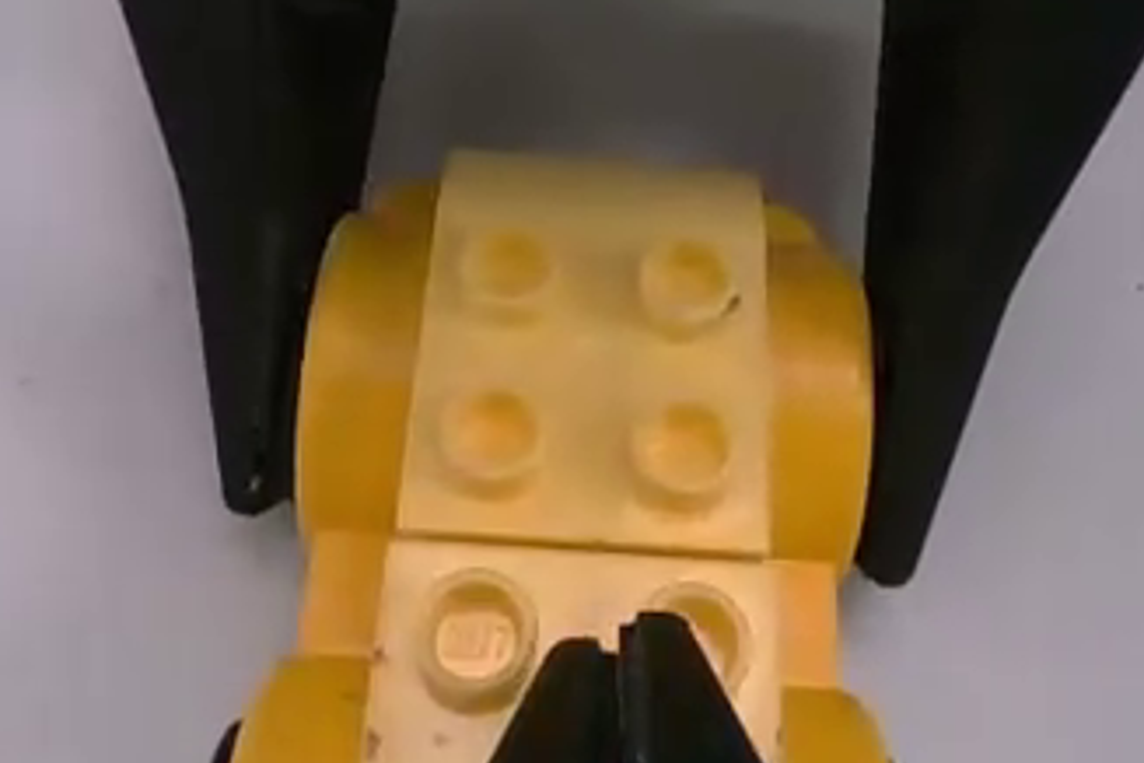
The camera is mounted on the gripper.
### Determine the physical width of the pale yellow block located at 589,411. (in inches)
1.2 inches

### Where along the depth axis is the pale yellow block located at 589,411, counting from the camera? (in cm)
11.9 centimeters

